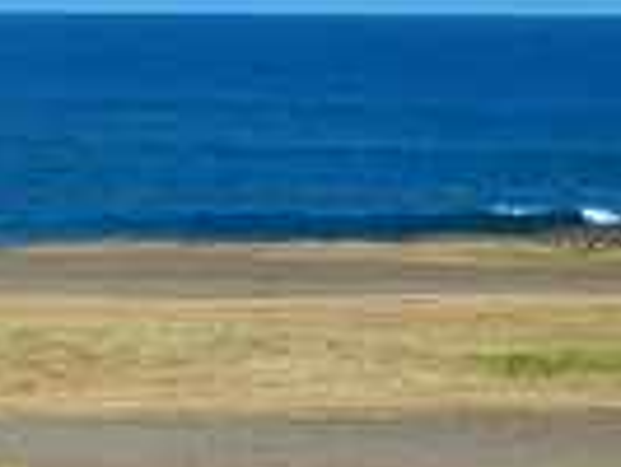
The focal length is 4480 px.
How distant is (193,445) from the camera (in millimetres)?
22886

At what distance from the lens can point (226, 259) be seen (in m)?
64.4

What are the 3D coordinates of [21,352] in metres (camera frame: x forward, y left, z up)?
(32.08, 2.07, -0.85)

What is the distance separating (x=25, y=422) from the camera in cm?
2545

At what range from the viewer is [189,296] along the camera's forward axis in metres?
47.4

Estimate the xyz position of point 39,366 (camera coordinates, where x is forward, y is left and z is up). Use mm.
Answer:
(30909, 1866, -918)

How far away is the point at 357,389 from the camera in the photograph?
28611 mm

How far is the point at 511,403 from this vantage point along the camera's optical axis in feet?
90.3

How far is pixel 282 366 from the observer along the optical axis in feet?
100

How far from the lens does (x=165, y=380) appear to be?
29629mm

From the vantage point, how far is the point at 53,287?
167 ft
